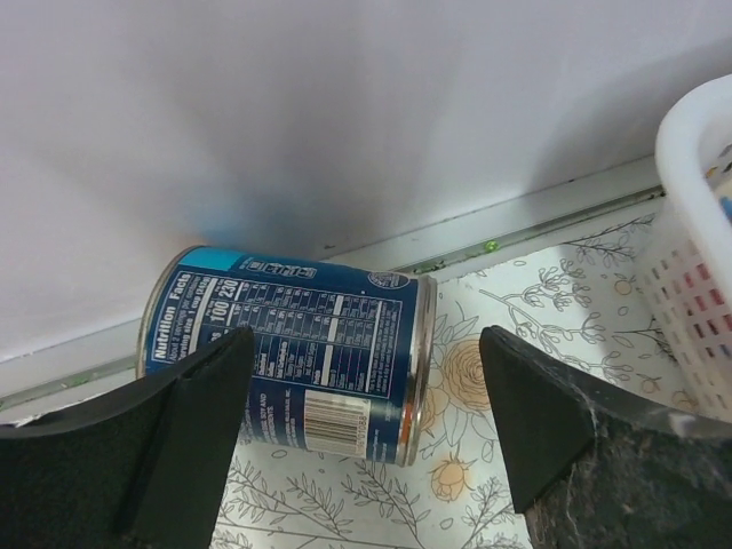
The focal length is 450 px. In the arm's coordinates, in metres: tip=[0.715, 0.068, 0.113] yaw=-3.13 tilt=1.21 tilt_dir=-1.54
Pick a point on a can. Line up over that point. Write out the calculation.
Can: at (344, 332)
Spot straight below the gripper: (371, 345)
Offset right in the picture ≈ -0.010 m
Offset up in the picture ≈ 0.005 m
Picture right, in the arm's axes = (cos(yaw), sin(yaw)) = (cos(-3.13), sin(-3.13)) = (-1.000, -0.012)
Picture up, in the arm's axes = (-sin(yaw), cos(yaw)) = (0.012, -1.000)
Move = offset right · picture right + offset up · picture up = -0.010 · (-1.000, -0.012) + 0.005 · (0.012, -1.000) = (0.010, -0.005) m
Target = tip + move = (0.715, 0.068) + (0.010, -0.005) = (0.725, 0.063) m
Length of the move = √(0.010² + (-0.005)²) = 0.011 m
Lined up before moving (within 0.02 m)? 0.011 < 0.02, so yes
